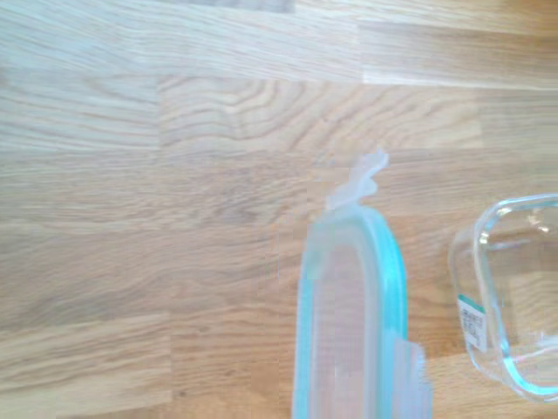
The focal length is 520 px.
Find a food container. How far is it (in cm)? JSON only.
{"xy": [514, 297], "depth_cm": 39.5}
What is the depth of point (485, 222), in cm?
33.7
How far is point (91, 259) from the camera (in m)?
0.301
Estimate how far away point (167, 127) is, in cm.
33.2
